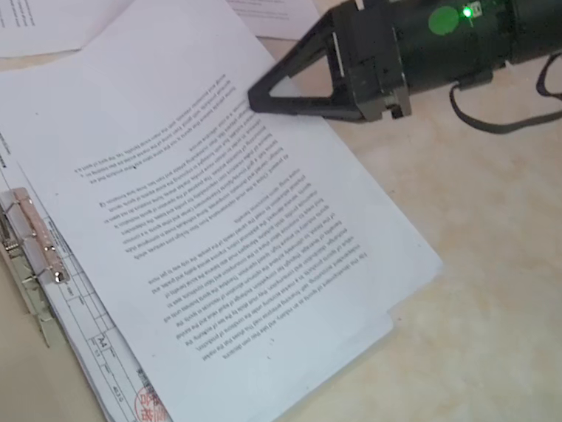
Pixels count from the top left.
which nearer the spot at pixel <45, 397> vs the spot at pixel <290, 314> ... The spot at pixel <45, 397>.
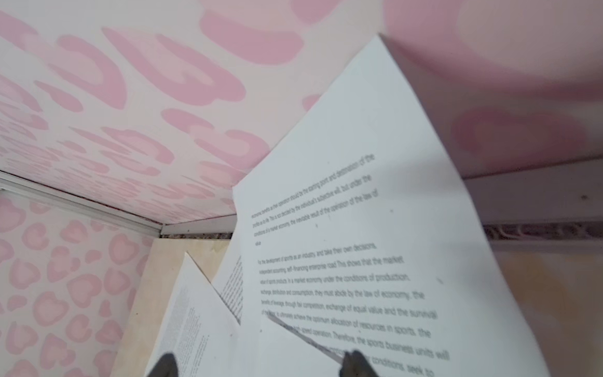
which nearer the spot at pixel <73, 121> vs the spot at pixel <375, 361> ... The spot at pixel <375, 361>.
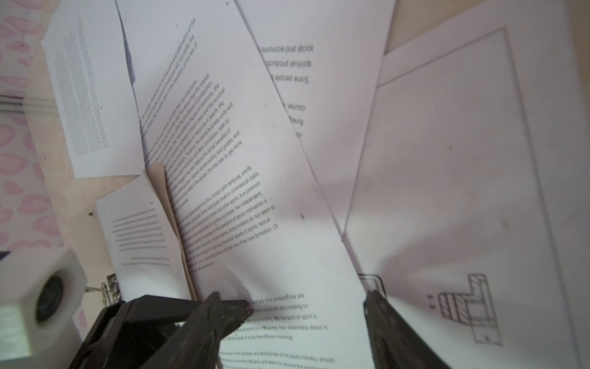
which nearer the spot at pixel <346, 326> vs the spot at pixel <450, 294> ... The spot at pixel <450, 294>.
